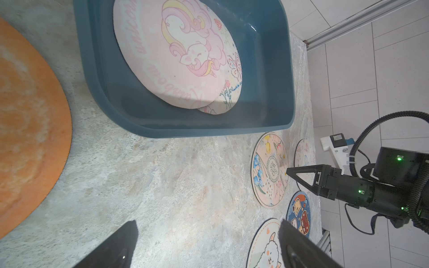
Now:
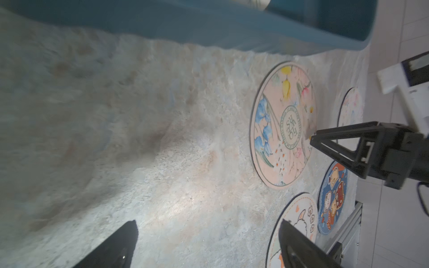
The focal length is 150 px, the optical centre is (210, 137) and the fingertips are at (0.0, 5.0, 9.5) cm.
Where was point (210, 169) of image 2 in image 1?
[204, 198]
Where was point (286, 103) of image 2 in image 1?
[269, 155]
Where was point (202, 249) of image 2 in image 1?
[198, 256]
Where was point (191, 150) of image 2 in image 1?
[193, 185]
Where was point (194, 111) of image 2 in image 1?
[195, 162]
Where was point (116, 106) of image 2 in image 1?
[157, 162]
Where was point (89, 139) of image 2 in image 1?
[143, 180]
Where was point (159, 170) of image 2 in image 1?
[175, 198]
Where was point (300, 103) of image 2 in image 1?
[277, 153]
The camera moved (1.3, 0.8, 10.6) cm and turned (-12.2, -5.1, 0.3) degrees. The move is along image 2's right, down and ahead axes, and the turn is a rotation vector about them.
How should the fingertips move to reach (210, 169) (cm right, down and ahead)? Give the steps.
Same point in image 1: (204, 198)
Lens distortion: small
Corrected for the turn = (204, 198) rotated by (12.2, 5.1, -0.3) degrees = (218, 163)
Shift in x = 218 - 210 = 8 px, too small to triangulate
Estimated depth ≈ 15.6 cm
Right of the camera ≈ 0.1 cm
Down from the camera ≈ 3.1 cm
From the fingertips = (right, down, depth) - fingertips = (0.1, 3.1, 15.6) - (0.0, 5.0, 9.5) = (0.1, -1.9, 6.1) cm
Between the fingers? no
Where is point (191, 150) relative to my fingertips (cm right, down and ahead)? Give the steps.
Same point in image 1: (193, 185)
Lens distortion: small
Corrected for the turn = (193, 185) rotated by (12.2, 5.1, -0.3) degrees = (207, 151)
Shift in x = 207 - 191 = 16 px
Pixels from centre = 207 - 210 = -3 px
Depth = (focal length · move right - pixels from centre · move ahead) / shift = (150 · 1.3 - (-3) · 10.6) / 16 = (195 - (-31.8)) / 16 = 226.8 / 16 = 14.2 cm
Right of the camera = (x - centre x) · depth / focal length = (191 - 210) · 14.2 / 150 = -1.8 cm
Down from the camera = (y - centre y) · depth / focal length = (150 - 137) · 14.2 / 150 = 1.2 cm
From the fingertips = (right, down, depth) - fingertips = (-1.8, 1.2, 14.2) - (0.0, 5.0, 9.5) = (-1.8, -3.8, 4.7) cm
Between the fingers? no
